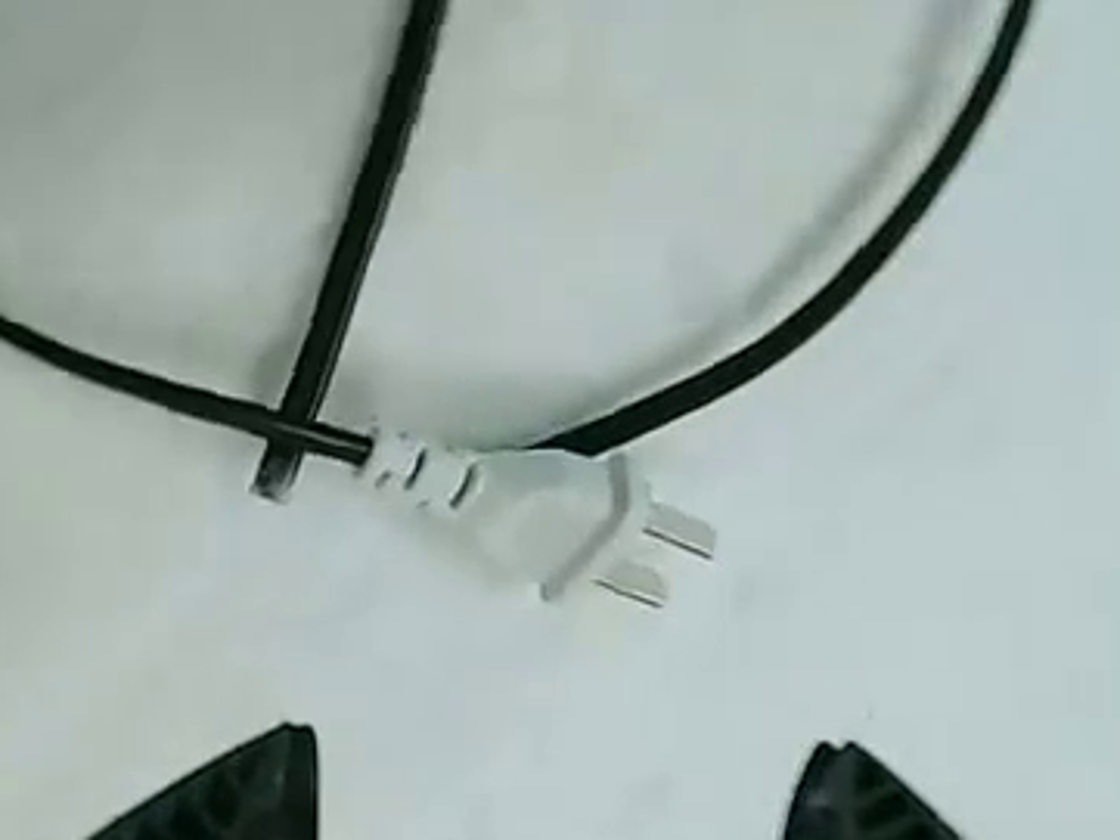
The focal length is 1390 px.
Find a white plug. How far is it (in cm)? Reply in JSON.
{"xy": [563, 522], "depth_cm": 21.7}
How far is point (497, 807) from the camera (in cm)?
22.6
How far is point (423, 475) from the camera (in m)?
0.208
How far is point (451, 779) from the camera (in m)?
0.222
